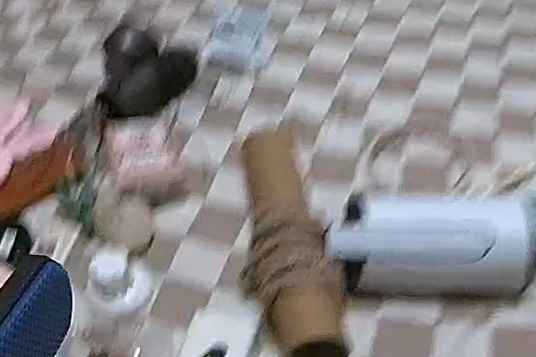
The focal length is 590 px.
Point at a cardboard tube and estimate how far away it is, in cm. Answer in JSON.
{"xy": [293, 247], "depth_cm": 35.8}
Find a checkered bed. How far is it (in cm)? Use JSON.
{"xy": [507, 29], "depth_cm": 63.0}
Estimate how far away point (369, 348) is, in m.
0.350
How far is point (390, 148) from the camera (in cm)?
49.1
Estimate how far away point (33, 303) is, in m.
0.095
